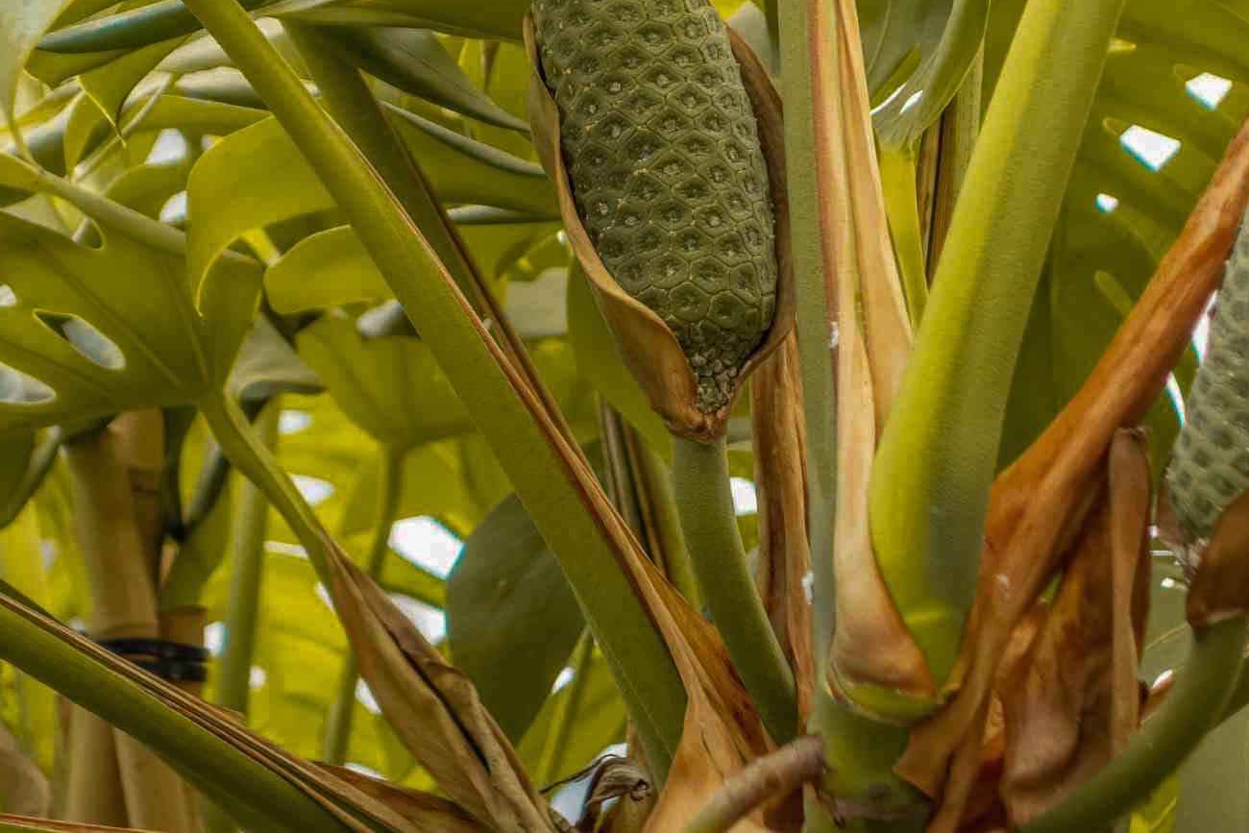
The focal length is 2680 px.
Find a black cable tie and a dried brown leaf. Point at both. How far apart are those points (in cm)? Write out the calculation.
Black cable tie: pixel (159, 656), depth ~ 136.1 cm
Dried brown leaf: pixel (1086, 437), depth ~ 85.0 cm
Gap in the image plane ~ 44.1 cm
Depth gap = 136.1 - 85.0 = 51.1 cm
Straight-line distance = sqrt(gap in the image plane**2 + depth gap**2) = sqrt(44.1**2 + 51.1**2) = 67.5 cm
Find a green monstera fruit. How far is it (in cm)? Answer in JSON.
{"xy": [649, 105], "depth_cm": 90.4}
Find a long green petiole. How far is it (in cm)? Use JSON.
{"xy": [438, 333], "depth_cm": 93.1}
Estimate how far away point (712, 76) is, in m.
0.918
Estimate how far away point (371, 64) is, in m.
1.115
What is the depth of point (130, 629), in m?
1.365
